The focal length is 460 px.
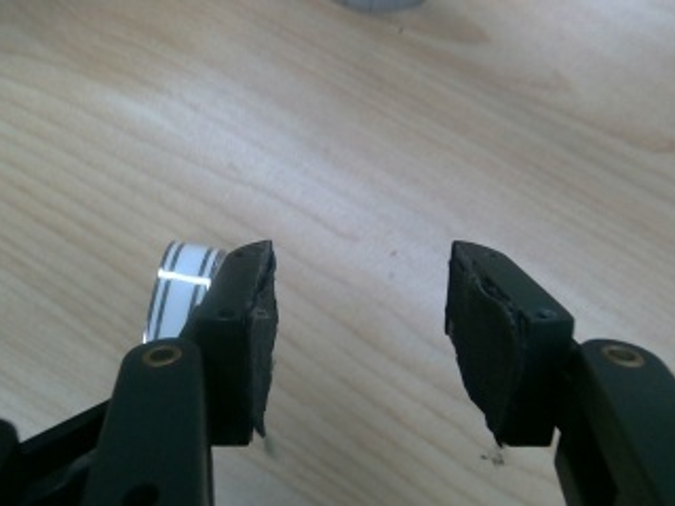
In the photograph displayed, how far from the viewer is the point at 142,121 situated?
16.5 centimetres

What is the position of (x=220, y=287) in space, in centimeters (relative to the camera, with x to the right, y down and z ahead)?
(-2.1, 0.6, 8.1)

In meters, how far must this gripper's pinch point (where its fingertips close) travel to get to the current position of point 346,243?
0.052

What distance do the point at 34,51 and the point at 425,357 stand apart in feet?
0.594

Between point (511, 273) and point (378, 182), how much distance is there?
0.089m

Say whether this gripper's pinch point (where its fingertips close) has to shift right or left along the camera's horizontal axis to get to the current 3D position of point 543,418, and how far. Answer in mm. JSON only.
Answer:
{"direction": "right", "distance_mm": 27}

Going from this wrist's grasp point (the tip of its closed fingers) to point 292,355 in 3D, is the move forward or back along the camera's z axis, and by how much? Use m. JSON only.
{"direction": "forward", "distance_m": 0.045}

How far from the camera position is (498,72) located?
0.176 metres

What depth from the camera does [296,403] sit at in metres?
0.156

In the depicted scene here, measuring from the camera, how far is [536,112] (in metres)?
0.175

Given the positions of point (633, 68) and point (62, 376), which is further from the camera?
point (633, 68)

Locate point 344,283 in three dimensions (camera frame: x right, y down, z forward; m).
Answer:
(0.003, 0.011, 0.162)

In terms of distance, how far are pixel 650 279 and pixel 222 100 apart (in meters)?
0.170

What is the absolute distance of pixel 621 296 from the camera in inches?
6.60

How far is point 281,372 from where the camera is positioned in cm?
15.7

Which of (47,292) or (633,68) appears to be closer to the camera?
(47,292)

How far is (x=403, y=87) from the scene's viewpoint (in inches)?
6.81

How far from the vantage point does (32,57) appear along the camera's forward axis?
0.166 m

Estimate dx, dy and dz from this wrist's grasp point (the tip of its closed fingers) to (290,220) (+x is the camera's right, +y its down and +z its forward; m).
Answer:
(-0.023, -0.018, 0.051)

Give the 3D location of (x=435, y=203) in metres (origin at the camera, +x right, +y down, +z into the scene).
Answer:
(0.036, -0.018, 0.168)

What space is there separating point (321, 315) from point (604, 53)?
149mm

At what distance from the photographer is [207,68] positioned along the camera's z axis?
0.555ft

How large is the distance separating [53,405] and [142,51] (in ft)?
0.426

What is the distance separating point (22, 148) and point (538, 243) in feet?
0.623

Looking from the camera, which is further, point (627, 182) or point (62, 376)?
point (627, 182)
